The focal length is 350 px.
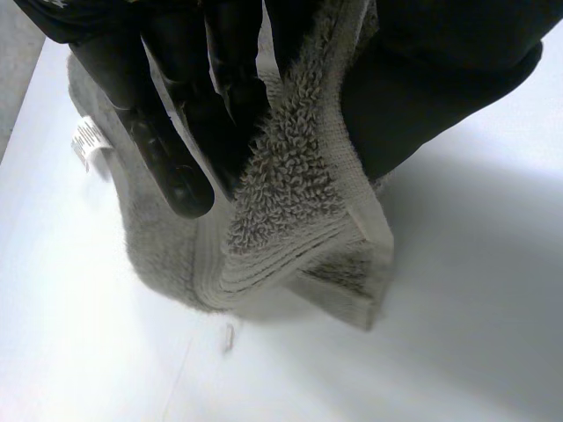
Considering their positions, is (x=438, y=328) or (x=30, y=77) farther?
(x=30, y=77)

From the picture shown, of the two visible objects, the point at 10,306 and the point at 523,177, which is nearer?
the point at 523,177

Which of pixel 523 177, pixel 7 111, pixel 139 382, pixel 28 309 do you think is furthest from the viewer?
pixel 7 111

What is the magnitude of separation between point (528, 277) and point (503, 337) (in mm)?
38

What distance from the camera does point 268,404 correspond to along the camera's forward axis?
0.249m

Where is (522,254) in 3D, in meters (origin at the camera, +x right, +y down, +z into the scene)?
(0.142, 0.024, 0.203)

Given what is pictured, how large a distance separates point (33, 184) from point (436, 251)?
1.626ft

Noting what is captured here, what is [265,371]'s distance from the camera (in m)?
0.256

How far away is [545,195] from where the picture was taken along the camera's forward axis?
0.205 m

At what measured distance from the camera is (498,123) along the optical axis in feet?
0.753

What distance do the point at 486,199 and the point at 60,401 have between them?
16.42 inches

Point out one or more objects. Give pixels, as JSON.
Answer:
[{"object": "small white tag", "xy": [87, 142]}]

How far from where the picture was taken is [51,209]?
41.3cm

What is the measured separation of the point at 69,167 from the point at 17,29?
0.310m

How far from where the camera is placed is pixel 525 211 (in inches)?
8.16

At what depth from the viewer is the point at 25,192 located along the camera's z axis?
0.468 metres

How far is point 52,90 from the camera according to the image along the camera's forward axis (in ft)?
1.609

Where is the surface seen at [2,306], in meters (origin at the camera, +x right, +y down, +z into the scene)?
(-0.361, 0.119, 0.441)
